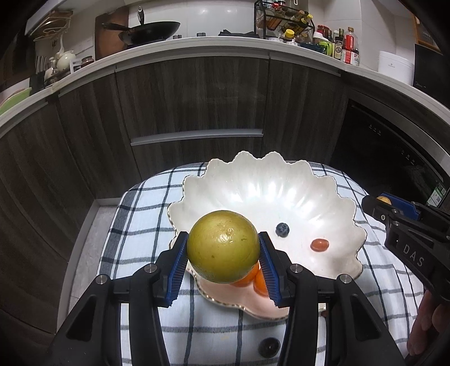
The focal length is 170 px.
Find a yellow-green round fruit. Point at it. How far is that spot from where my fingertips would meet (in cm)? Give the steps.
Where the fingertips would meet: at (222, 236), depth ≈ 13.1 cm
Yellow-green round fruit: at (222, 248), depth ≈ 8.6 cm
Forward = object depth − fingertip depth = 8.6 − 13.1 = -4.5 cm
Right of the fingertips ≈ 0.0 cm
Down from the fingertips ≈ -0.6 cm
Straight-line distance = √(forward² + right² + down²) = √((-4.5)² + 0.0² + (-0.6)²) = 4.5 cm
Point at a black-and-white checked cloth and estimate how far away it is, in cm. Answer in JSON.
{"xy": [202, 332], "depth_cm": 15.8}
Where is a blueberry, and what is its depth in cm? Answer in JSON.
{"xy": [281, 230], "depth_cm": 25.0}
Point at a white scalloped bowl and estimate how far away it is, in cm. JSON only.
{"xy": [272, 191], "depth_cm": 32.1}
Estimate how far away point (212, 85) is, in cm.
55.2
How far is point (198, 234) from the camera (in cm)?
9.4
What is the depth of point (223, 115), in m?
0.640
